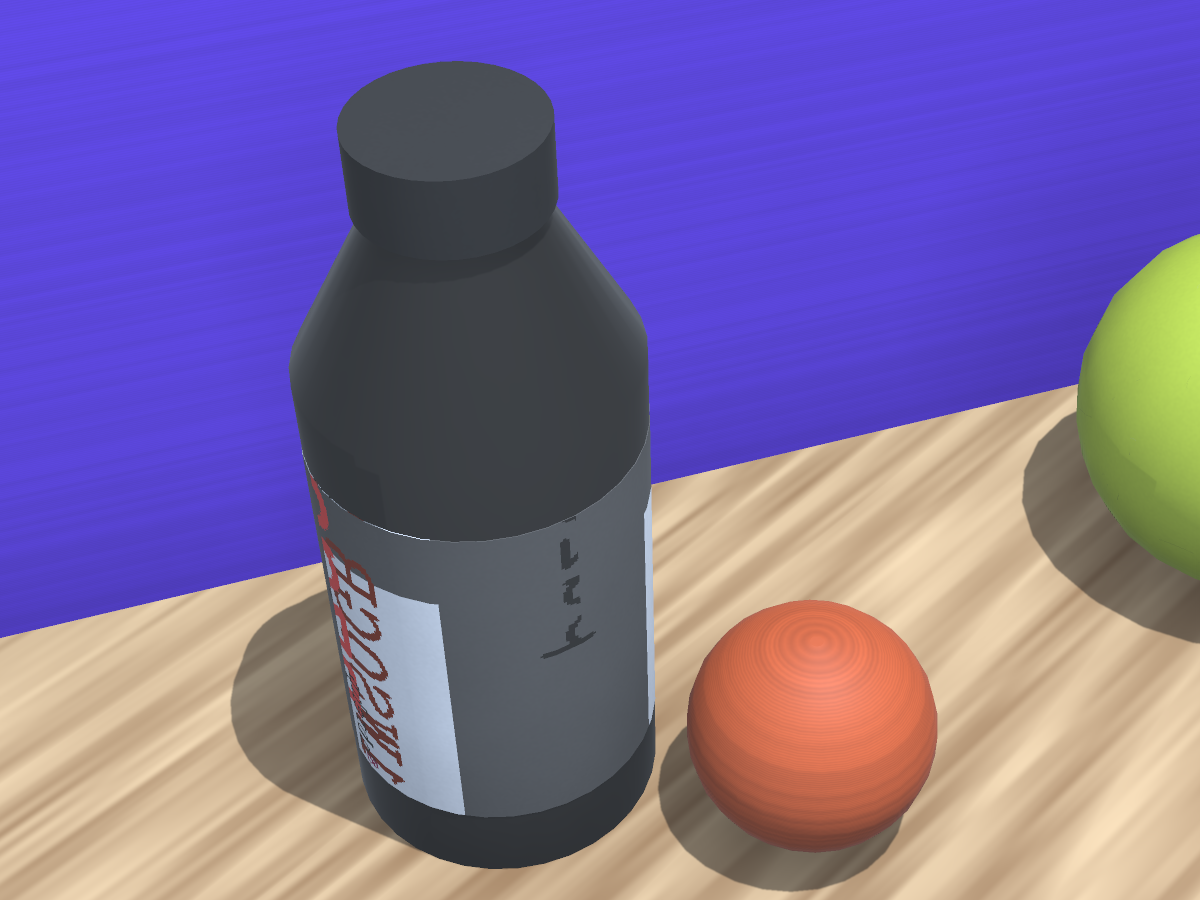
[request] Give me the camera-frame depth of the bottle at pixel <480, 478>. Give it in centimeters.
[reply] 27.8
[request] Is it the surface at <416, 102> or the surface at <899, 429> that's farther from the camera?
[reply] surface at <899, 429>
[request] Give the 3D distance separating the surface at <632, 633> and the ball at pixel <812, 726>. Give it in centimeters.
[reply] 3.3
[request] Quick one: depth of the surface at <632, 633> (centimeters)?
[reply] 32.0
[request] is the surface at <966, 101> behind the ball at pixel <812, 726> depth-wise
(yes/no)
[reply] yes
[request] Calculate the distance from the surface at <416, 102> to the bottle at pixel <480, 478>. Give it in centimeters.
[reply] 5.3
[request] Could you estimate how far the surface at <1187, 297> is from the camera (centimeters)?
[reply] 35.4
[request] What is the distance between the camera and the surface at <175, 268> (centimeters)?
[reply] 34.1
